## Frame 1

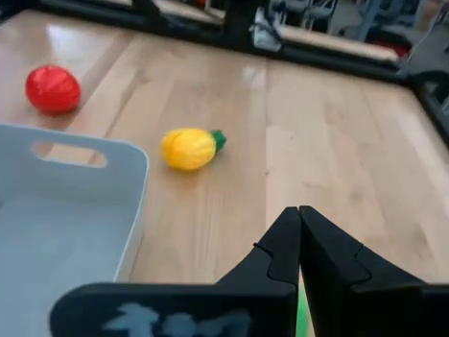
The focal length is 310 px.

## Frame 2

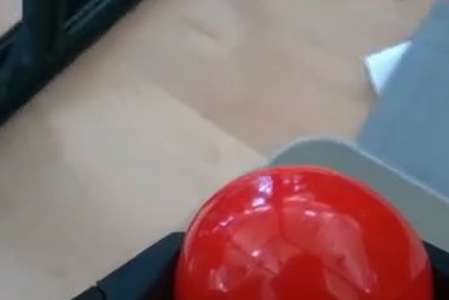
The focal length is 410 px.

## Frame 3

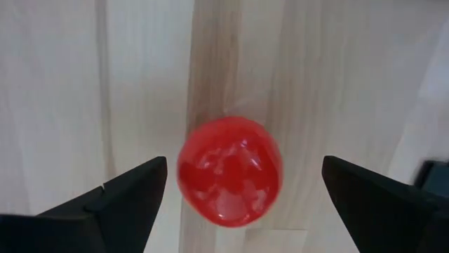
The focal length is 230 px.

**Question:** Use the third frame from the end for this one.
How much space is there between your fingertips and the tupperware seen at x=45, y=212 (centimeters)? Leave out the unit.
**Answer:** 26.8

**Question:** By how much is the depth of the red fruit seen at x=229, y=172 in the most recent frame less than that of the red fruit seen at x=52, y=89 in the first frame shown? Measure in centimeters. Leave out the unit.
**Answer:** 25.2

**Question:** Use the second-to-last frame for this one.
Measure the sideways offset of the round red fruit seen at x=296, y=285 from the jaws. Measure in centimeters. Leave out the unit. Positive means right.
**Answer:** -0.4

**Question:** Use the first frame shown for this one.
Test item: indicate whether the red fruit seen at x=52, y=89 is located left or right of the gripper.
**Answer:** left

